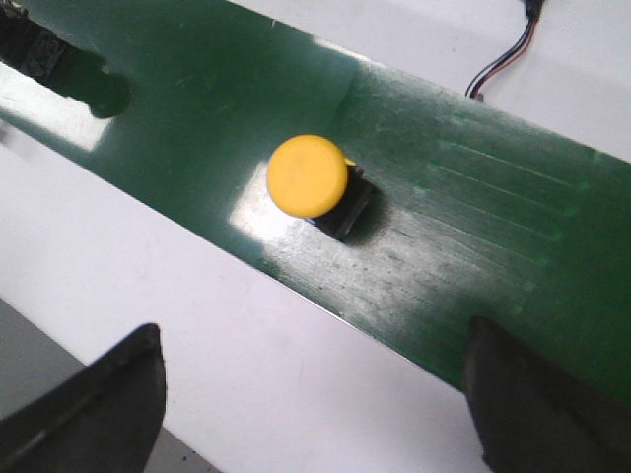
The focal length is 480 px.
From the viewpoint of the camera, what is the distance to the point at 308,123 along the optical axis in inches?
11.75

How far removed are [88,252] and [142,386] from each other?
358mm

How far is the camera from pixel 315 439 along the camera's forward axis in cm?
34.0

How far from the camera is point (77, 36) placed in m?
0.358

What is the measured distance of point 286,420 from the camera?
347mm

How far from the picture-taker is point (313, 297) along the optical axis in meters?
0.282

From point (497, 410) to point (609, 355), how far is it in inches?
7.40

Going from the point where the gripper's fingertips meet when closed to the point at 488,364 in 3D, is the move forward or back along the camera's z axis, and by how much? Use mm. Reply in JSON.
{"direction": "back", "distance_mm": 22}

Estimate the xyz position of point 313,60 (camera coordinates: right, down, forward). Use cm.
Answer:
(0.0, -10.3, 30.4)

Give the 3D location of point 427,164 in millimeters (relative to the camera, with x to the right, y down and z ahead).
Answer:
(65, -35, 275)

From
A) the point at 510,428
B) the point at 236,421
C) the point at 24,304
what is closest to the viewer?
the point at 510,428

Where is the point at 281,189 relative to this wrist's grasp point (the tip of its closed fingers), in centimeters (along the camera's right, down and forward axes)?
(-1.7, -4.8, 9.8)

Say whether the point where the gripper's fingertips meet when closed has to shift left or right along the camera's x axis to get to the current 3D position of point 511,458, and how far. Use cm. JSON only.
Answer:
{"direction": "right", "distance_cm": 3.2}

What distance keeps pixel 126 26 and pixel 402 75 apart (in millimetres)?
203

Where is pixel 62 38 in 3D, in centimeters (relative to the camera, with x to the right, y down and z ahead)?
(-18.4, -13.7, 36.1)

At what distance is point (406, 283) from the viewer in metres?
0.269

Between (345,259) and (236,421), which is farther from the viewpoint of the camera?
(236,421)

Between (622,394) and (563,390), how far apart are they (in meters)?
0.196

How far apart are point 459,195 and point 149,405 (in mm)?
212

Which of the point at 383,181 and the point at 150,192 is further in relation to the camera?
the point at 150,192

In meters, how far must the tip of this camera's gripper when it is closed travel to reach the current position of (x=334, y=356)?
0.235

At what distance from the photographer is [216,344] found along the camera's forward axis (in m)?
0.369

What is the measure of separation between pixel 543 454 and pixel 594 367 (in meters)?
0.199

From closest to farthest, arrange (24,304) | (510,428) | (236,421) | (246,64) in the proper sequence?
(510,428) → (246,64) → (236,421) → (24,304)

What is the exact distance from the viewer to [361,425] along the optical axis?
333 mm

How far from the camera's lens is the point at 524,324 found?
252 mm
